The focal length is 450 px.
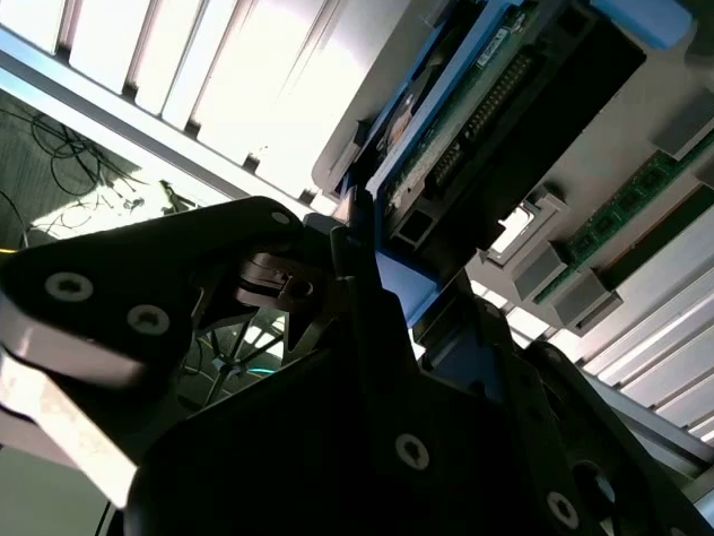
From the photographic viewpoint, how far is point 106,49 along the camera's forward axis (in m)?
0.25

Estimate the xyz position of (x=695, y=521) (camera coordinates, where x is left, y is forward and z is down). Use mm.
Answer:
(-67, 88, 50)

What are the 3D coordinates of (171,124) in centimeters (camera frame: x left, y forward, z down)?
(11.2, 26.8, -8.6)

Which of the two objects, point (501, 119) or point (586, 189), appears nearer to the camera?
point (501, 119)

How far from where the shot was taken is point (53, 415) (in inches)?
2.67

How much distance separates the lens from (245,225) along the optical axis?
0.333 feet

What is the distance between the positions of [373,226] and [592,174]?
18.8cm

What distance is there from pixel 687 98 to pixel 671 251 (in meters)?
0.10

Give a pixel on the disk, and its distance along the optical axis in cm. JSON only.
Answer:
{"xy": [493, 98], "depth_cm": 10.1}

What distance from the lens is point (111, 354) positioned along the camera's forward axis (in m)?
0.06

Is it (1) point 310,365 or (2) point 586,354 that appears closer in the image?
(1) point 310,365

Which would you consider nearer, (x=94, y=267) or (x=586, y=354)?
(x=94, y=267)

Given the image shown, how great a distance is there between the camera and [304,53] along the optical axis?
24.0cm

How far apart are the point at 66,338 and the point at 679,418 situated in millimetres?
442

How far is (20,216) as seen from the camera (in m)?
1.28

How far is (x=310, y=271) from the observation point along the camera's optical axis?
11.2 centimetres

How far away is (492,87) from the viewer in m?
0.10

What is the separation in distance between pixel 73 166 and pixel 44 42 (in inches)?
43.99
